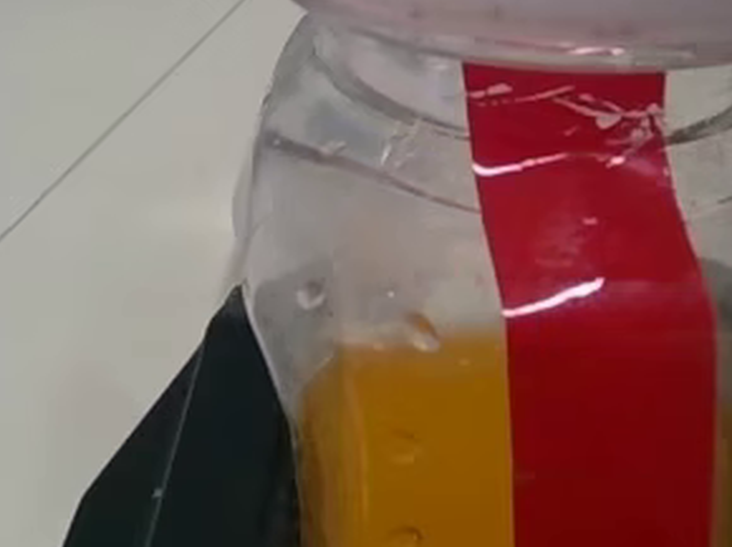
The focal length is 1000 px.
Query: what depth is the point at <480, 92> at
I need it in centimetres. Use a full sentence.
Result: Looking through the camera, the point at <480, 92> is about 6 cm away.
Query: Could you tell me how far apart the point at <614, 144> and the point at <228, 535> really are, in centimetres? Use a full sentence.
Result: Taking depth into account, the point at <614, 144> and the point at <228, 535> are 3 cm apart.
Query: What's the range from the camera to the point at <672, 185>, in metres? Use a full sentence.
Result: In this image, the depth of the point at <672, 185> is roughly 0.06 m.
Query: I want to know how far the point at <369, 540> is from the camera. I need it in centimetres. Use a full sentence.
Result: The point at <369, 540> has a depth from the camera of 6 cm.
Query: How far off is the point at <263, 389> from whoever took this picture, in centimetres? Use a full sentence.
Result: The z-distance from the camera to the point at <263, 389> is 7 cm.
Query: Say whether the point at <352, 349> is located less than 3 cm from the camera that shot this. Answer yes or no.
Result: no
